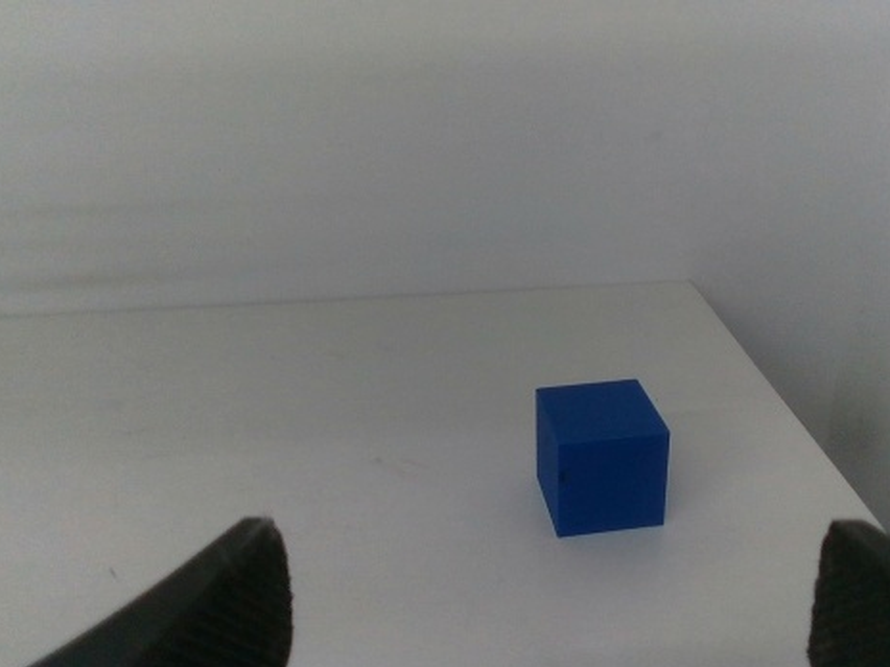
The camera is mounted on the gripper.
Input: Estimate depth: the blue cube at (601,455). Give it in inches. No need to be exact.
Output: Estimated at 15 inches.
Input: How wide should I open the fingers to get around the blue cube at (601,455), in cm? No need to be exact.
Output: That'd be about 6 centimeters.
